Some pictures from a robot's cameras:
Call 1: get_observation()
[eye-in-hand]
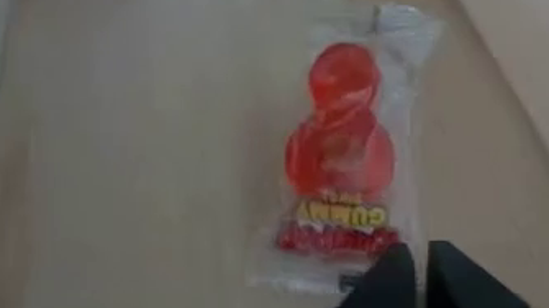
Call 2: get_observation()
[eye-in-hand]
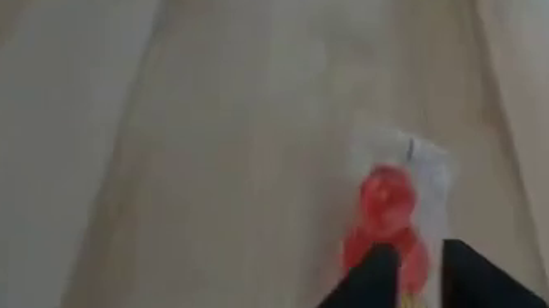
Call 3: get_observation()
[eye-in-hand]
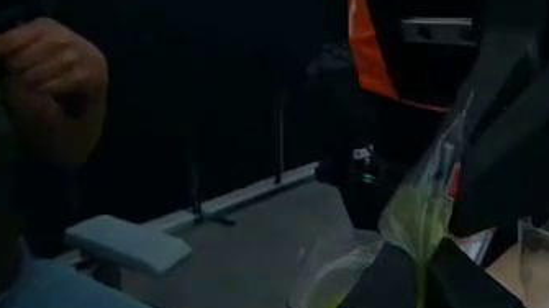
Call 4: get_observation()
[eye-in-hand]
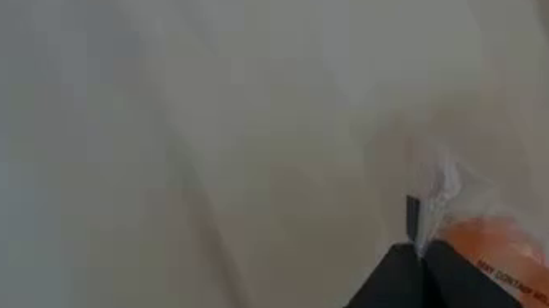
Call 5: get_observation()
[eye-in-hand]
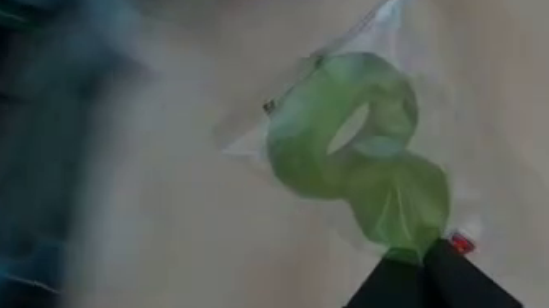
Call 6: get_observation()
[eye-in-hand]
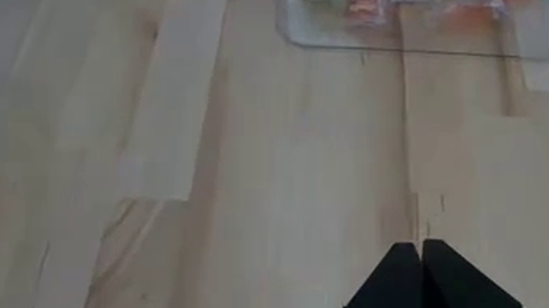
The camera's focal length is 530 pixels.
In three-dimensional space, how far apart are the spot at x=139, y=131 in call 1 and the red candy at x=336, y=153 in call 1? The vector from the spot at x=139, y=131 in call 1 to the red candy at x=336, y=153 in call 1 has a length of 5.2 centimetres.
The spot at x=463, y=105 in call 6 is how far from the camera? Looking through the camera, the spot at x=463, y=105 in call 6 is about 36.9 centimetres away.
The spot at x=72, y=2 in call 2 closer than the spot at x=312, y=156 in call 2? no
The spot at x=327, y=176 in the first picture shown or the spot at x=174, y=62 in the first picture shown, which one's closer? Depth-wise, of the spot at x=174, y=62 in the first picture shown and the spot at x=327, y=176 in the first picture shown, the nearer is the spot at x=327, y=176 in the first picture shown.
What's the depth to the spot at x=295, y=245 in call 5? The scene depth at the spot at x=295, y=245 in call 5 is 32.1 centimetres.
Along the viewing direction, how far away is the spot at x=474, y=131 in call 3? The camera's distance to the spot at x=474, y=131 in call 3 comes out to 11.4 centimetres.
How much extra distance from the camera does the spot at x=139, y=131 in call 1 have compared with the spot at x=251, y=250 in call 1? The depth of the spot at x=139, y=131 in call 1 minus the depth of the spot at x=251, y=250 in call 1 comes out to 2.4 centimetres.
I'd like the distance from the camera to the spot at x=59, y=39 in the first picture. The spot at x=59, y=39 in the first picture lies at roughly 16.8 centimetres from the camera.
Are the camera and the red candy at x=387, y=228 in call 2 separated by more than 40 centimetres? no
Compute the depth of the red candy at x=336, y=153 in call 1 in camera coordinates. The scene depth at the red candy at x=336, y=153 in call 1 is 12.4 centimetres.
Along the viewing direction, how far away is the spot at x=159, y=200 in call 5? The spot at x=159, y=200 in call 5 lies at roughly 41.1 centimetres from the camera.
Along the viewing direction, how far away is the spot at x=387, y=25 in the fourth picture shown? The distance from the camera to the spot at x=387, y=25 in the fourth picture shown is 15.3 centimetres.
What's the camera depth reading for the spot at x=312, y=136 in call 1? The z-distance from the camera to the spot at x=312, y=136 in call 1 is 12.6 centimetres.
